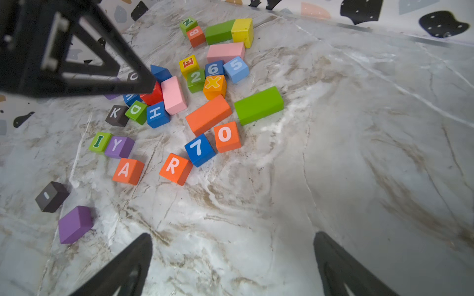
1. If the image were rotated 90 degrees counterclockwise, would the plain purple cube seen at (76, 224) be below or above the yellow block seen at (242, 28)?
A. below B. above
A.
2. After a horizontal flip of the picture, would the plain purple cube seen at (76, 224) sit further to the right or left than the yellow block seen at (242, 28)?
A. right B. left
A.
